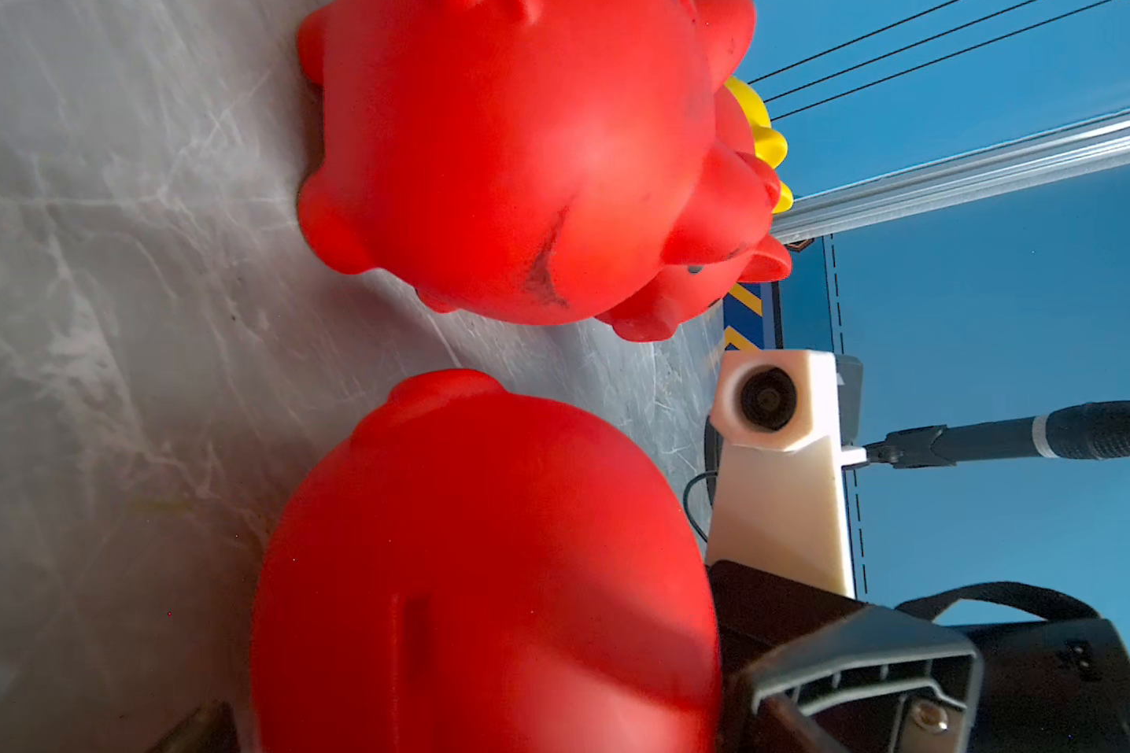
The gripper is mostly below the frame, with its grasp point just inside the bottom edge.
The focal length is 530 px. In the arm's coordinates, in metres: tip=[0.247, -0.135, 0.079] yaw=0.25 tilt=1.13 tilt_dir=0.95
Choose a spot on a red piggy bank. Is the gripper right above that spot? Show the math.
Red piggy bank: pixel (484, 649)
Spot straight below the gripper: (259, 672)
Error right in the picture ≈ -0.017 m, after correcting for the viewing angle (in raw pixels, the point is right of the landing spot)
Error up in the picture ≈ 0.018 m
Picture right, in the arm's axes = (cos(yaw), sin(yaw)) = (cos(0.25), sin(0.25)) = (0.969, 0.247)
Picture up, in the arm's axes = (-sin(yaw), cos(yaw)) = (-0.247, 0.969)
Move = error right · picture right + error up · picture up = -0.017 · (0.969, 0.247) + 0.018 · (-0.247, 0.969) = (-0.021, 0.013) m
New position = tip + move = (0.247, -0.135) + (-0.021, 0.013) = (0.226, -0.122) m
Distance to move = √((-0.021)² + 0.013²) = 0.025 m
Lined up (within 0.02 m)? 0.025 ≥ 0.02, so no
